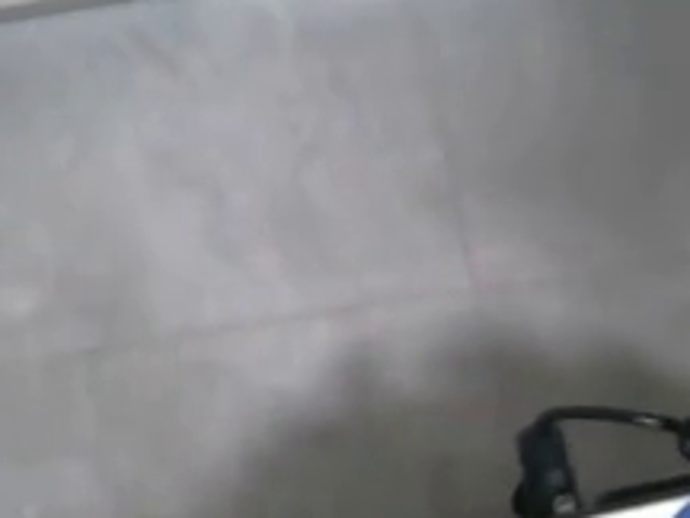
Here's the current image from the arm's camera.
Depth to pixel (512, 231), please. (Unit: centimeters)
roughly 77.5 centimeters

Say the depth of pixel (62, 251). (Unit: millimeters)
roughly 755 millimeters

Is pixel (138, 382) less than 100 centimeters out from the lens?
yep

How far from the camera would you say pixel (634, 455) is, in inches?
roughly 29.0 inches

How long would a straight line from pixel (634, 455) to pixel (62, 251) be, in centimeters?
roughly 43.6 centimeters

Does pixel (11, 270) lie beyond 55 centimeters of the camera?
yep

